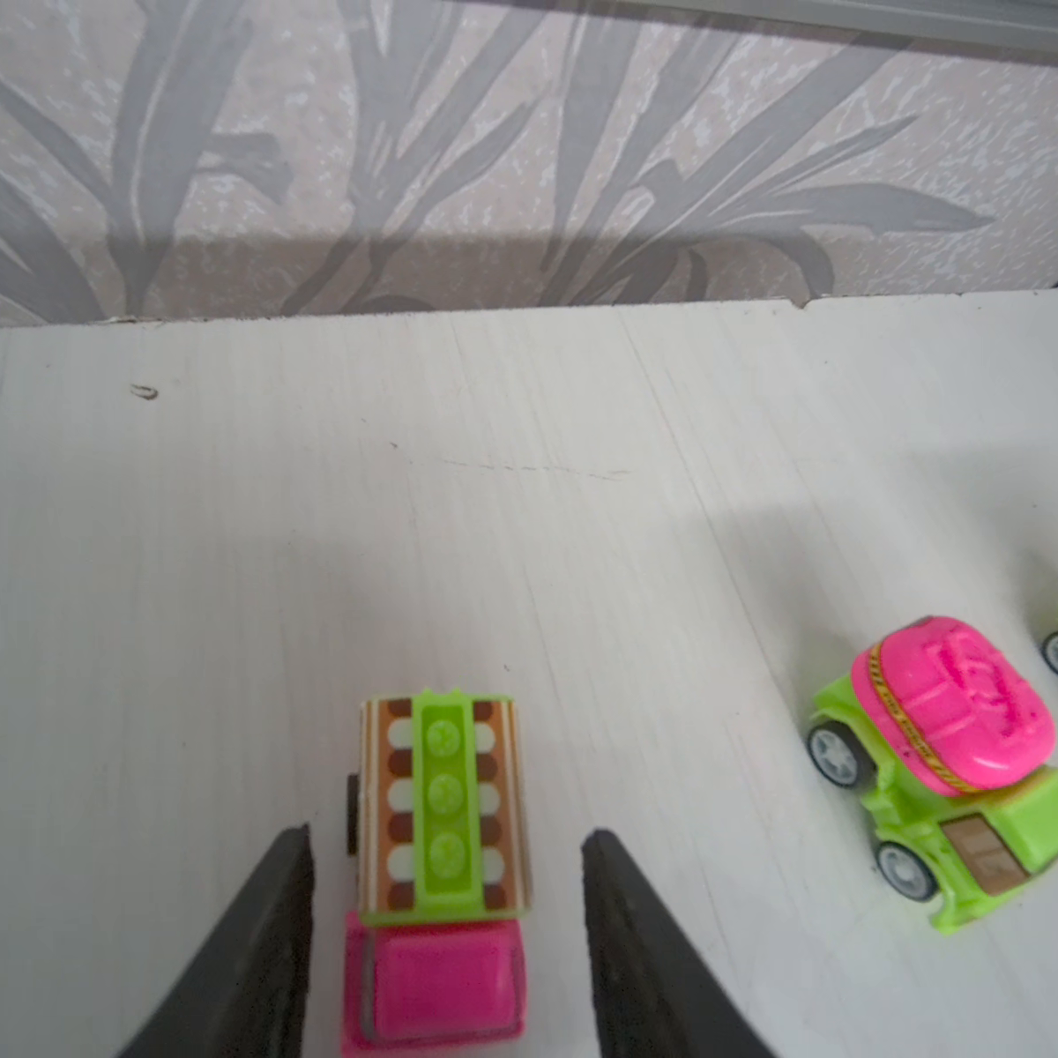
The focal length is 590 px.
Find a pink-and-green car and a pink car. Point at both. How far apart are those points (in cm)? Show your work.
Pink-and-green car: pixel (932, 725), depth ≈ 11.2 cm
Pink car: pixel (433, 986), depth ≈ 8.1 cm
Gap across the image ≈ 9.6 cm
Depth gap = 11.2 - 8.1 = 3.1 cm
Straight-line distance = √(gap across the image² + depth gap²) = √(9.6² + 3.1²) = 10.1 cm
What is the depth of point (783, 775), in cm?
13.3
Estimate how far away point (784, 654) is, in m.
0.147
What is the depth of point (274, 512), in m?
0.141
